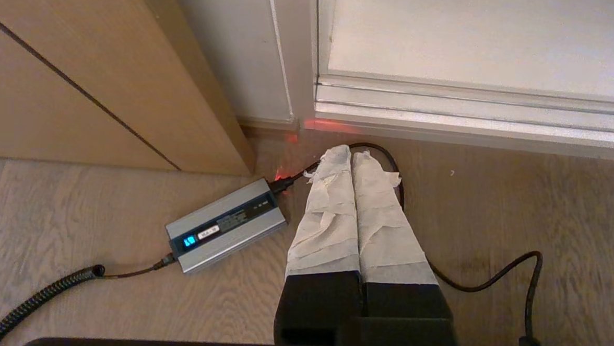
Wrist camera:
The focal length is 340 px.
Prompt: Which is farther away in this picture, the surface at (134, 77) or the surface at (448, 200)?
Response: Probably the surface at (448, 200).

Prompt: Which is farther away in this picture, the surface at (390, 0) or the silver power brick @ (226, 225)?
Response: Probably the surface at (390, 0).

Prompt: Which is farther away in this picture, the surface at (568, 67) or the surface at (58, 114)?
Response: Probably the surface at (568, 67).

Prompt: What distance is the surface at (462, 117) from the camera at?
Response: Estimated at 74.1 centimetres.

